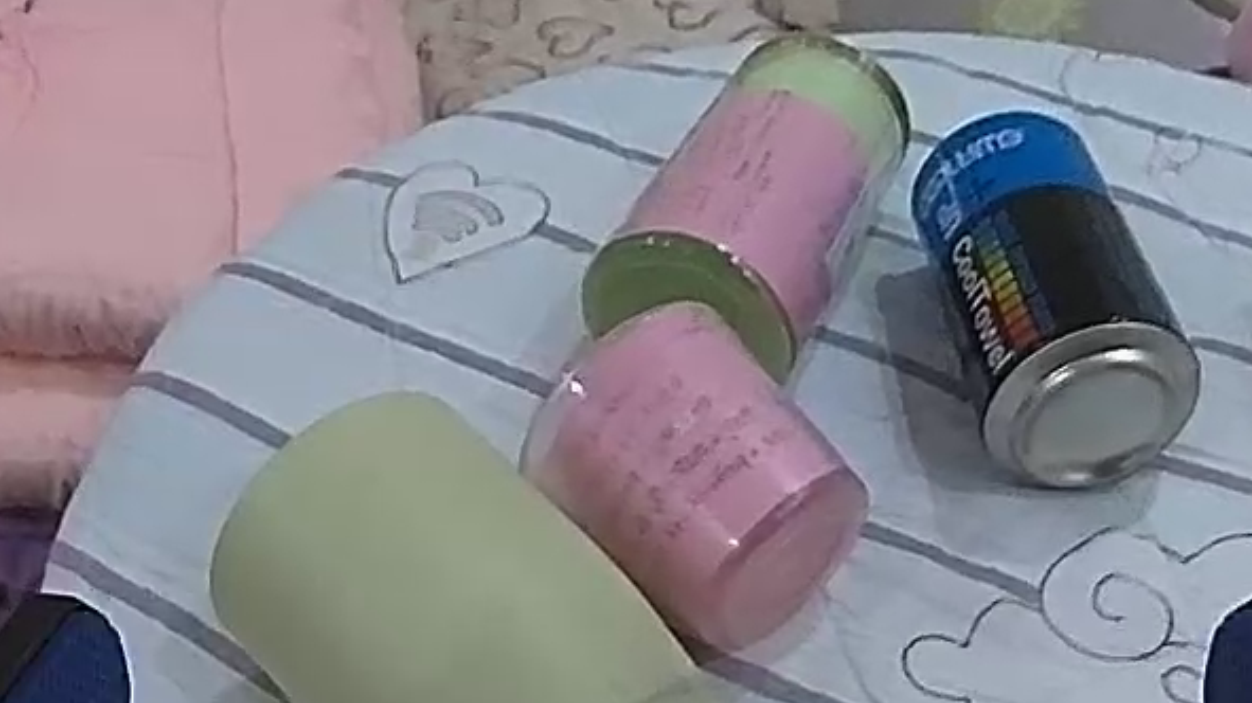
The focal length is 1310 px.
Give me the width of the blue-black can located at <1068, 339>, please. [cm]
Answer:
5.9 centimetres
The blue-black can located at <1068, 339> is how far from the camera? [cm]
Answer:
33.4 centimetres
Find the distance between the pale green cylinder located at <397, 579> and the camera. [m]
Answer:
0.259 metres
